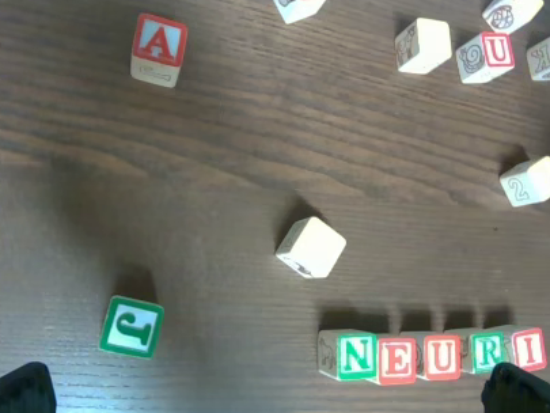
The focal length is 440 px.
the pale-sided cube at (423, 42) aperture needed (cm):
4.2
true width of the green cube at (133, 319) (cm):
2.9
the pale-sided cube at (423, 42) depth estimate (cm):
33.4
